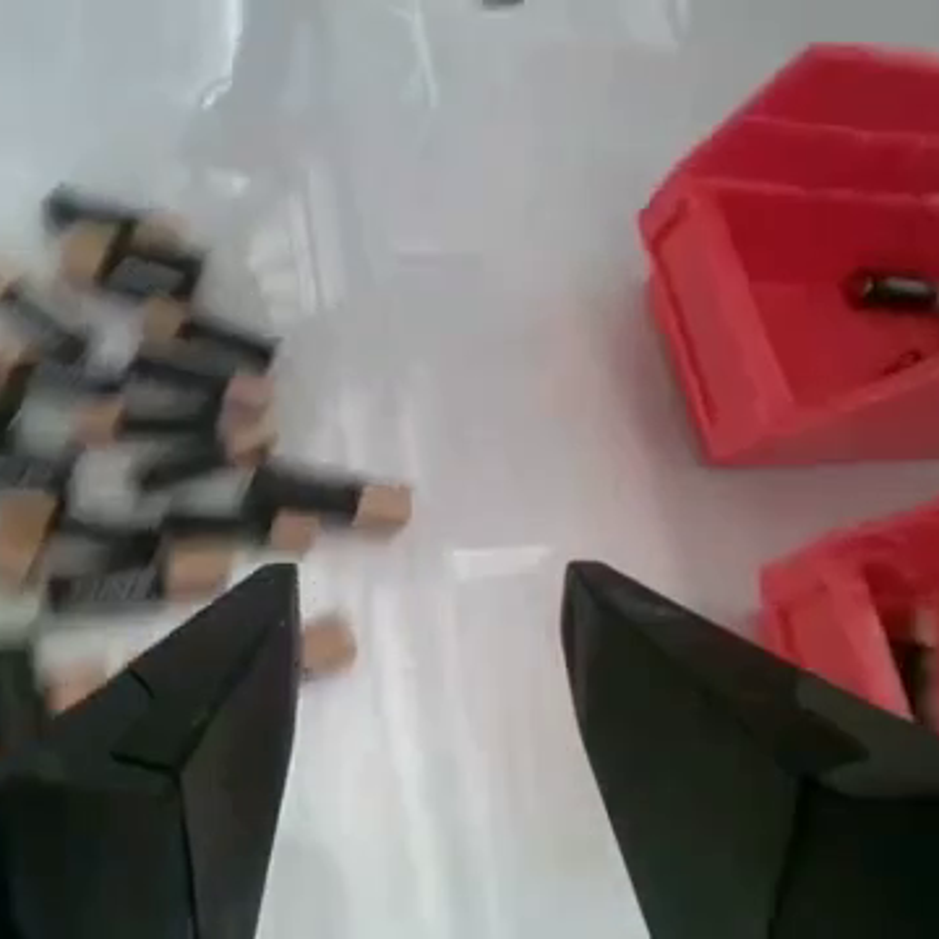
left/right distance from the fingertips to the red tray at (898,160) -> Seen from the wrist camera, the red tray at (898,160) is offset from the fingertips by 6.9 inches right.
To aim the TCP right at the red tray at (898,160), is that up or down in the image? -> To line up on the red tray at (898,160), the camera view shows the gripper should go up.
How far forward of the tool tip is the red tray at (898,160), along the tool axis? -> The remaining forward travel before the fingers are even with the red tray at (898,160) is 8.3 inches.
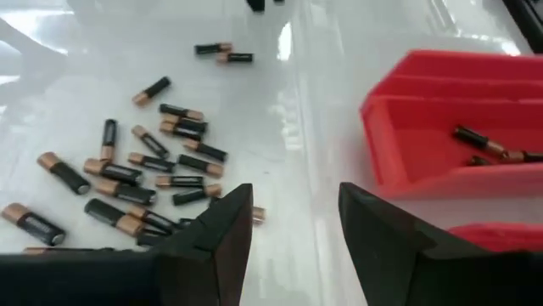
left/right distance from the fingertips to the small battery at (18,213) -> Seen from the wrist camera, the small battery at (18,213) is offset from the fingertips by 8.3 inches left.
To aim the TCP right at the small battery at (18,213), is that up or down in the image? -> To line up on the small battery at (18,213), the camera view shows the gripper should go down.
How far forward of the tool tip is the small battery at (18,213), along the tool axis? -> The remaining forward travel before the fingers are even with the small battery at (18,213) is 3.5 inches.
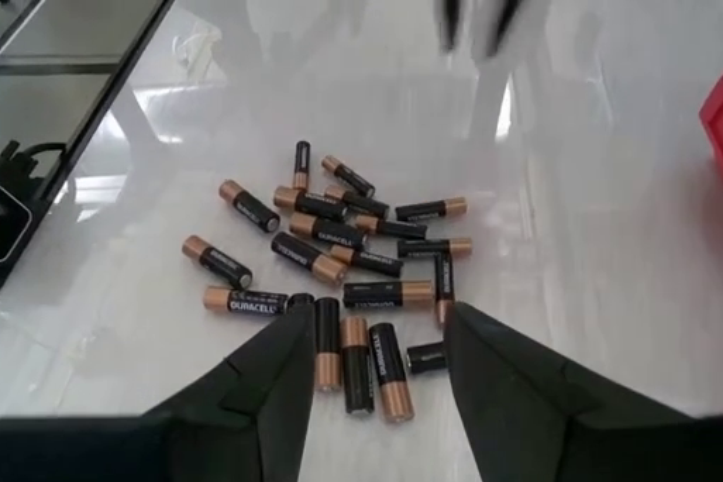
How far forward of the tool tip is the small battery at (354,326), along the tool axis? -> The remaining forward travel before the fingers are even with the small battery at (354,326) is 4.5 inches.
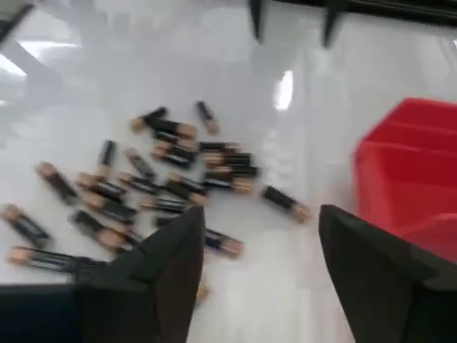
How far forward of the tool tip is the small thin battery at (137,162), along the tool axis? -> The remaining forward travel before the fingers are even with the small thin battery at (137,162) is 7.4 inches.
